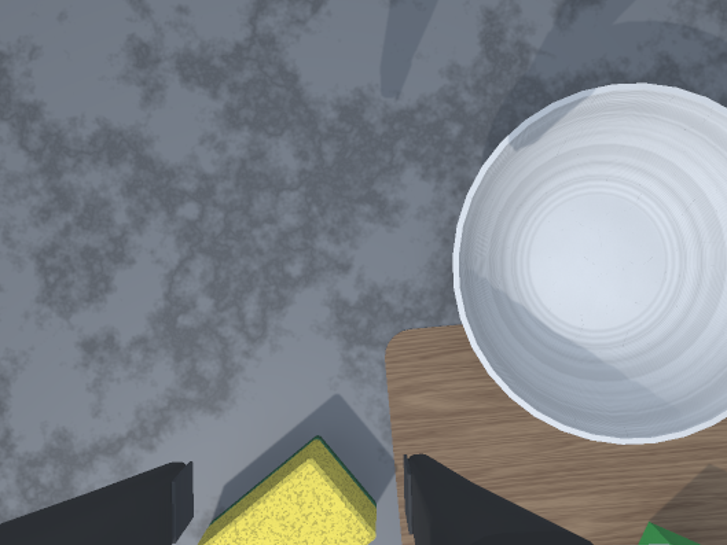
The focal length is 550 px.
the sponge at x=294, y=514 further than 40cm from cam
nope
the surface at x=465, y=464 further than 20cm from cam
yep
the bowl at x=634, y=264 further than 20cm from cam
yep
